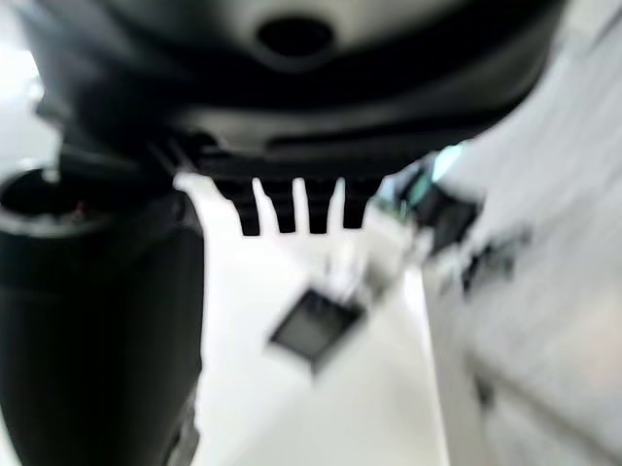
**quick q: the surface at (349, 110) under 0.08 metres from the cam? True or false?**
true

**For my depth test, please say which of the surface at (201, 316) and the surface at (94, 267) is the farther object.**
the surface at (201, 316)

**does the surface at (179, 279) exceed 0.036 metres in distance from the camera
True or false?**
true

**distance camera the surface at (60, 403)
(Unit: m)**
0.053 metres

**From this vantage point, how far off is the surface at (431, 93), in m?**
0.052 metres

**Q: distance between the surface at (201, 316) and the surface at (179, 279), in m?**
0.016 metres

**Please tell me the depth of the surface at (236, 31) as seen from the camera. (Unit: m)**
0.045 metres

